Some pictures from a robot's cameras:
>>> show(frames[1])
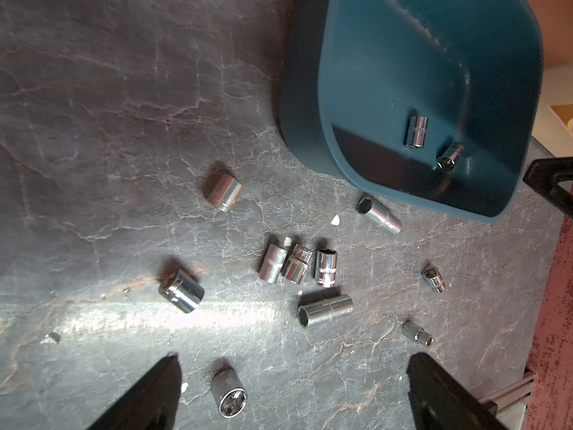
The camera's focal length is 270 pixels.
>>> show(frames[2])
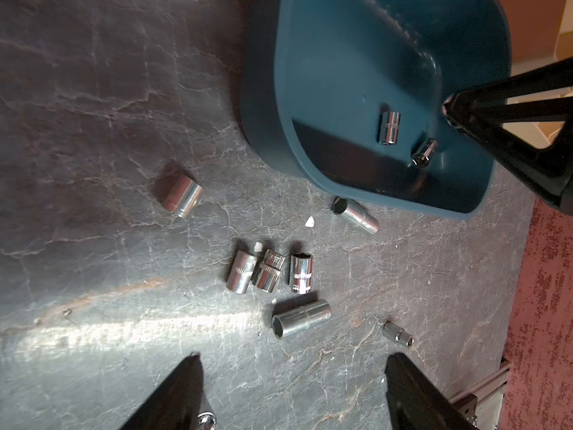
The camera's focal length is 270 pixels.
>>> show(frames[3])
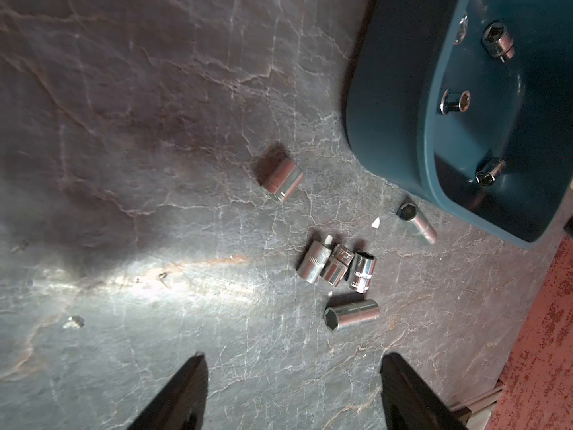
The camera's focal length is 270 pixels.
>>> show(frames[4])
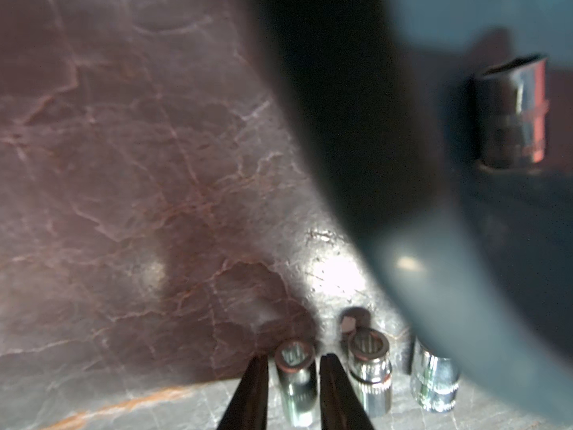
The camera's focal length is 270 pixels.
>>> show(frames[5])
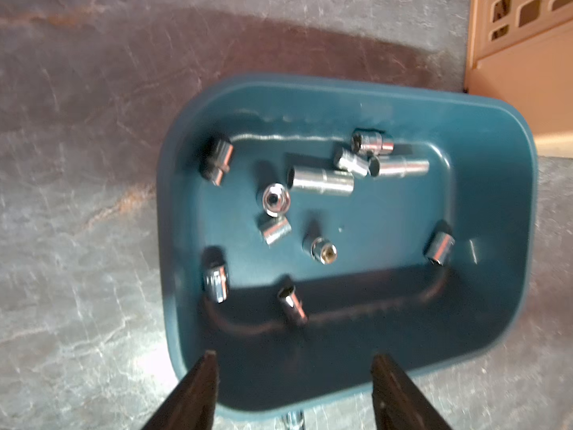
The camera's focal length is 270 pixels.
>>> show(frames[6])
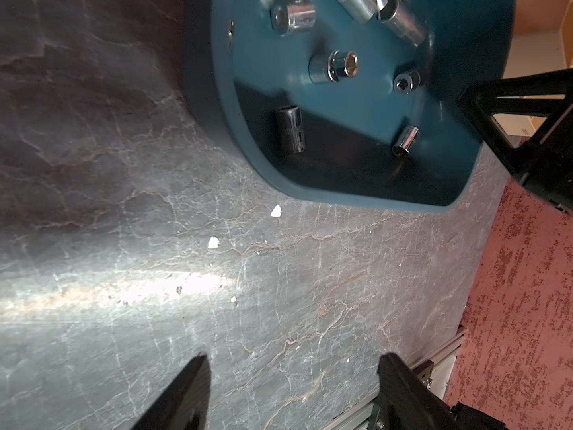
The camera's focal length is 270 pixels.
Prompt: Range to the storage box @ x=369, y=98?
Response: 21.6 centimetres from the camera.

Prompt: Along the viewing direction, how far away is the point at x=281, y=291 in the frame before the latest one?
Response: 20.1 centimetres.

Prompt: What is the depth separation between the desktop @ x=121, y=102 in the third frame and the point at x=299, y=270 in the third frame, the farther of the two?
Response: 6.7 centimetres behind.

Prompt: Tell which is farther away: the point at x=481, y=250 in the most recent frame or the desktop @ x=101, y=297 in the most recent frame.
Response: The point at x=481, y=250 in the most recent frame is deeper.

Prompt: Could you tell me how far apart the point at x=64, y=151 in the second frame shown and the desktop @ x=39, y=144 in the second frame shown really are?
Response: roughly 0.8 centimetres

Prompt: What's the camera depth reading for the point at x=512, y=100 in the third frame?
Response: Looks like 26.3 centimetres.

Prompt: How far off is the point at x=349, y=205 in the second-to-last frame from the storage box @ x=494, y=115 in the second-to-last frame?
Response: Roughly 11.1 centimetres.

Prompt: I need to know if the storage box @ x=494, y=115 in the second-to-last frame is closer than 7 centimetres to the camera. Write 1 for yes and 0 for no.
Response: 0

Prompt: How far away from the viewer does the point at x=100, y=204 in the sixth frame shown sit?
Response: Looks like 12.4 centimetres.

